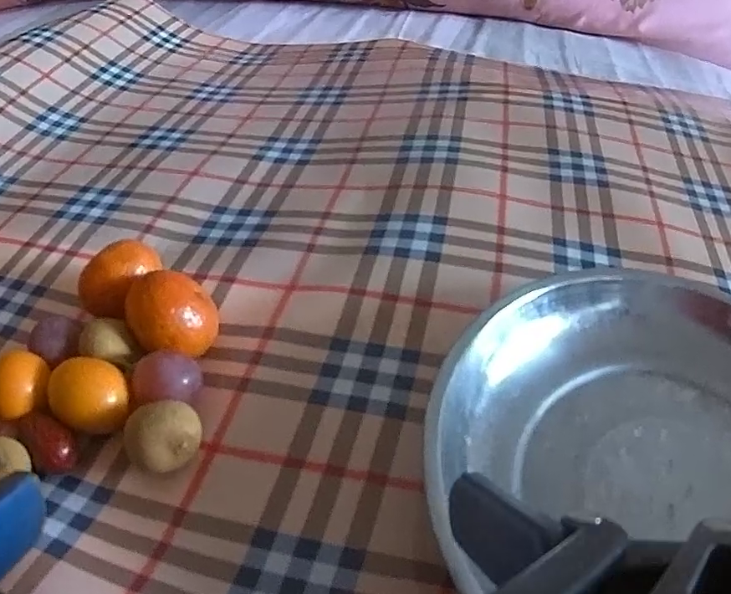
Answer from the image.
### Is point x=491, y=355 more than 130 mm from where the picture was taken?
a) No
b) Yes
b

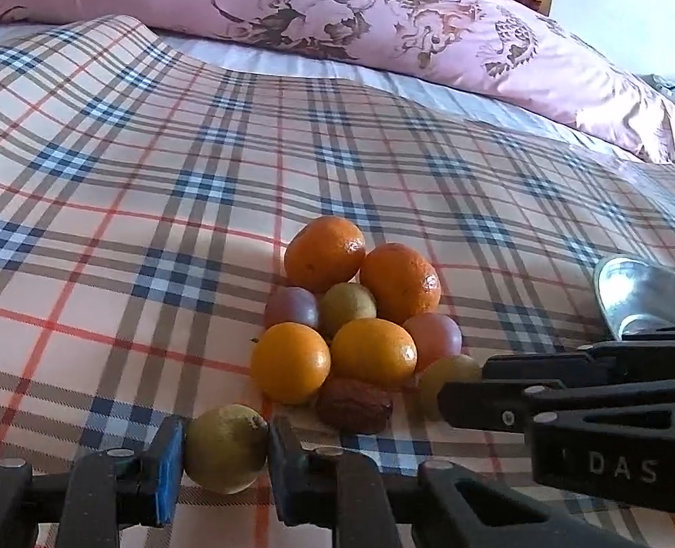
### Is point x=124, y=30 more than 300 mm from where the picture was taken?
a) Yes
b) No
a

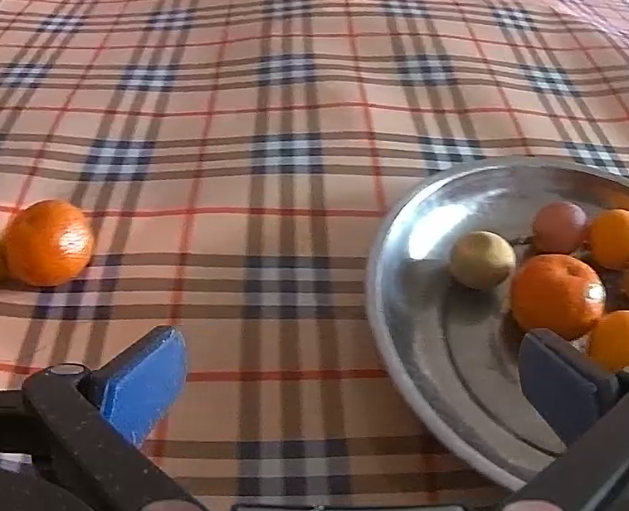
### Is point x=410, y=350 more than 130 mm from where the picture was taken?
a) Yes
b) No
a

